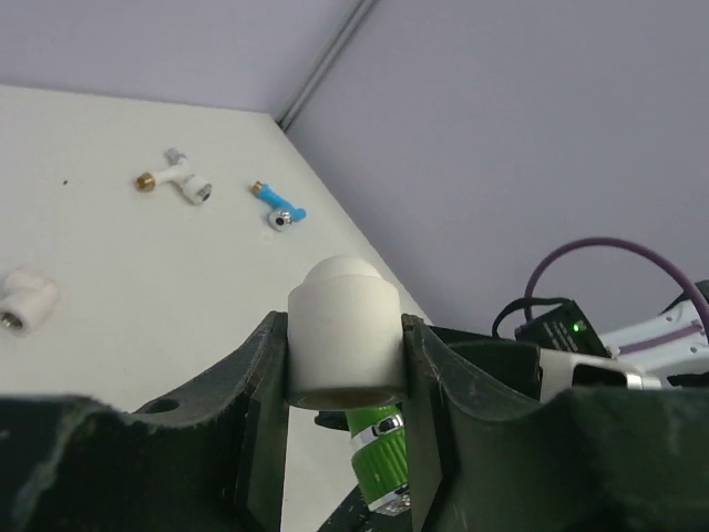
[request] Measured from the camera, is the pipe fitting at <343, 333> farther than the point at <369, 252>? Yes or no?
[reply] no
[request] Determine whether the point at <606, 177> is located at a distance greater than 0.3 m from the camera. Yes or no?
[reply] yes
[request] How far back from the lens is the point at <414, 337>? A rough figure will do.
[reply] Estimated at 12 cm.
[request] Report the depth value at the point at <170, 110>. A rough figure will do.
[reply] Somewhere near 77 cm.
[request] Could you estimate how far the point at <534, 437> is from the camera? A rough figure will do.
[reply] It's roughly 4 cm from the lens.
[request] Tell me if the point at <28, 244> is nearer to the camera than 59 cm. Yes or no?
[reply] yes
